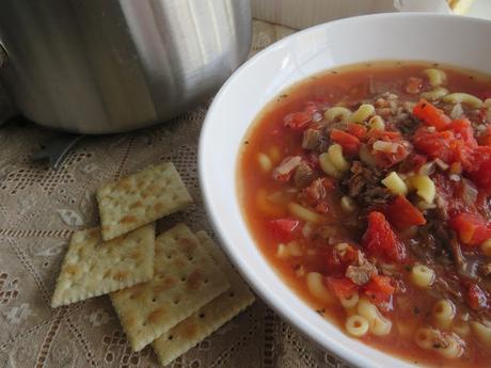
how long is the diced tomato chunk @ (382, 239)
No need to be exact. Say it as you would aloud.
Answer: twenty-four millimetres
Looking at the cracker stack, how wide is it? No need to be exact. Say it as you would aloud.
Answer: eighty-five millimetres
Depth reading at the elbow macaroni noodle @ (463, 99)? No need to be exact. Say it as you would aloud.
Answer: four hundred eight millimetres
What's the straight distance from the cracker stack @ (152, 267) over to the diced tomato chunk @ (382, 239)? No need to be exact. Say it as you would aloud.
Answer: one hundred eight millimetres
